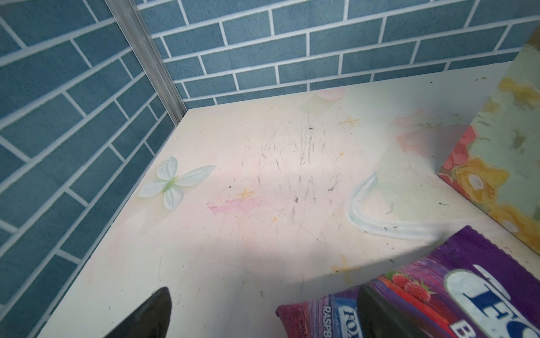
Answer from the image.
* **forward gripper travel left to the purple candy packet:** 19 mm.
* **the purple candy packet left/right of gripper:** Right.
* **Image up/down needed from the tool axis for the purple candy packet:** Down.
